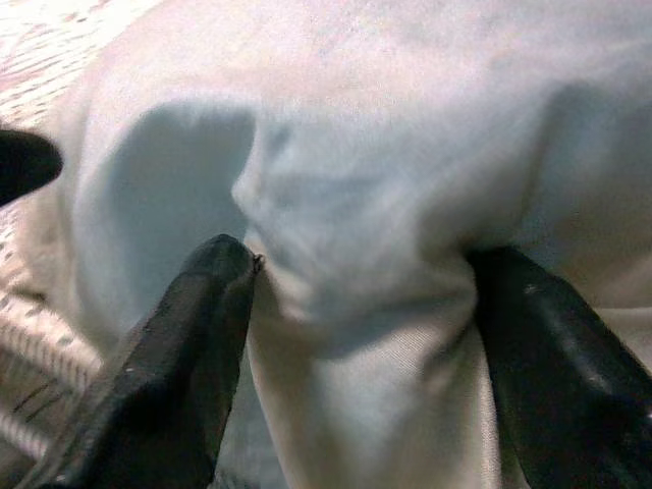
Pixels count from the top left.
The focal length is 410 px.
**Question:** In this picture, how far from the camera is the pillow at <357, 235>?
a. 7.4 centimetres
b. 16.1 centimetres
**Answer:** a

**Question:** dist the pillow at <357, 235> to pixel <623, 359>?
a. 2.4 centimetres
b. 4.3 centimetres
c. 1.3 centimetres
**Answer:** b

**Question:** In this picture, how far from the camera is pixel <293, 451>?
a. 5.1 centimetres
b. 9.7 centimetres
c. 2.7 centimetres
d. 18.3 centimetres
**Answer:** b

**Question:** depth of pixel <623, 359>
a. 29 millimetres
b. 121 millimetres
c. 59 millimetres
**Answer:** c

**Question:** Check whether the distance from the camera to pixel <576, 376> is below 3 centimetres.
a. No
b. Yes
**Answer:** a

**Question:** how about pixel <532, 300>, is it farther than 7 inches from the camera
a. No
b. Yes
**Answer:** a

